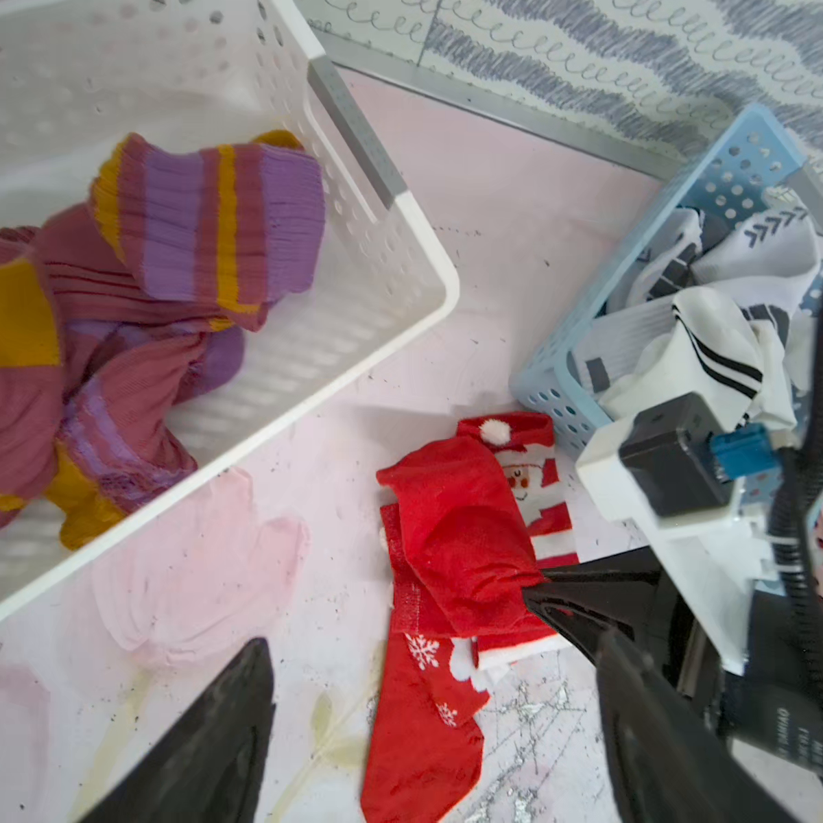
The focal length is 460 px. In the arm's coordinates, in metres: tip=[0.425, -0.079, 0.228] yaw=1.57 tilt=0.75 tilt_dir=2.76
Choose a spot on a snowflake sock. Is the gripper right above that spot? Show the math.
Snowflake sock: pixel (429, 711)
Where the gripper would land: (325, 558)
Offset right in the picture ≈ 0.067 m
Offset up in the picture ≈ -0.087 m
Picture right, in the arm's axes = (cos(yaw), sin(yaw)) = (cos(1.57), sin(1.57)) = (0.001, 1.000)
Picture up, in the arm's axes = (-sin(yaw), cos(yaw)) = (-1.000, 0.001)
Move = offset right × picture right + offset up × picture up = 0.067 × (0.001, 1.000) + (-0.087) × (-1.000, 0.001) = (0.087, 0.067) m
New position = tip + move = (0.425, -0.079) + (0.087, 0.067) = (0.512, -0.012) m
Distance to move = √(0.087² + 0.067²) = 0.110 m
Lined up (within 0.02 m)? 0.110 ≥ 0.02, so no
